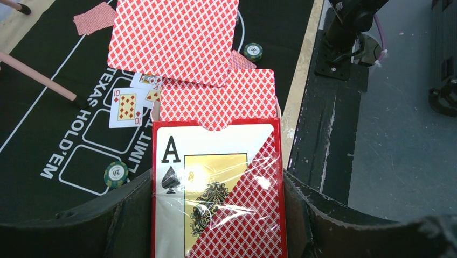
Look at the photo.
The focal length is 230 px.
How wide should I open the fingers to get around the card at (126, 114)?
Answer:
6.3 cm.
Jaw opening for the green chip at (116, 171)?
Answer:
4.0 cm.
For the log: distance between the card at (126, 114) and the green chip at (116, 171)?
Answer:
11.7 cm.
